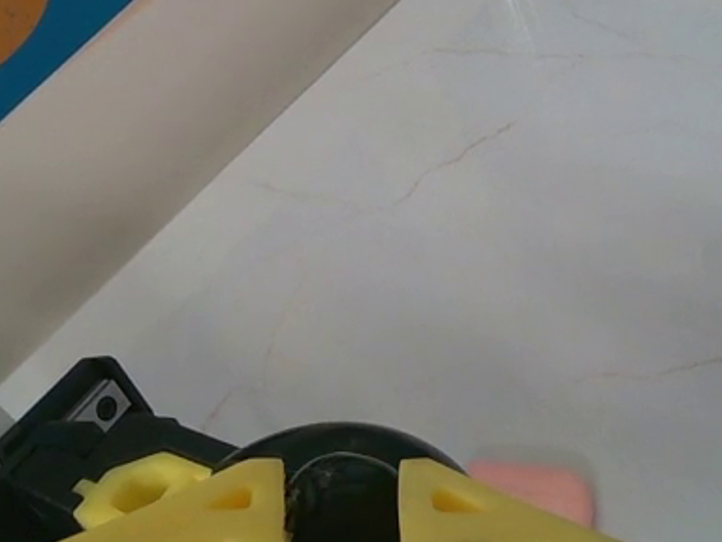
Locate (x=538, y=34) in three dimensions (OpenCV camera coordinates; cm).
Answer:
(12.5, -16.7, 51.9)

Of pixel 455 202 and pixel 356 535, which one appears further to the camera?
pixel 455 202

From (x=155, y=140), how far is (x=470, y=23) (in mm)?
284

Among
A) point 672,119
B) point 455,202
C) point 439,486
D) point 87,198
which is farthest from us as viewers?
point 87,198

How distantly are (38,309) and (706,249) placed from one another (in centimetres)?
52.7

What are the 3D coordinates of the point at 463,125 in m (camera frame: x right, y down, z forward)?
(0.069, -0.099, 0.500)

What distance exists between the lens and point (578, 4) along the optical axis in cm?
51.8

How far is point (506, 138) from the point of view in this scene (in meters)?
0.474

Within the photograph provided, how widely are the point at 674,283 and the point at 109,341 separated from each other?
1.254 feet

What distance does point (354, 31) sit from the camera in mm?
706

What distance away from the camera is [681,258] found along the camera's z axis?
0.369 meters

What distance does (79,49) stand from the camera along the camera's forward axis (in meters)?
0.564

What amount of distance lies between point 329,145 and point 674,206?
257 millimetres

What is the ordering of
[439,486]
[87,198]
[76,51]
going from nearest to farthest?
[439,486]
[76,51]
[87,198]

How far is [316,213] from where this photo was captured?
0.515 m

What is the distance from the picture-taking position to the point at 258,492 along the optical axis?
0.082 metres

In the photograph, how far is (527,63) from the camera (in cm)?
50.7

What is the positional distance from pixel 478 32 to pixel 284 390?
1.006 ft

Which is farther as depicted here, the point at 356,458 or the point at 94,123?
the point at 94,123

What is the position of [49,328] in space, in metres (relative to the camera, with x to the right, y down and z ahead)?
(-0.276, 0.051, 0.647)

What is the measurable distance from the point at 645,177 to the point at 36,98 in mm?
444

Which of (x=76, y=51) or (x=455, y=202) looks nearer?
(x=455, y=202)

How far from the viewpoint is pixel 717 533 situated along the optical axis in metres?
0.294
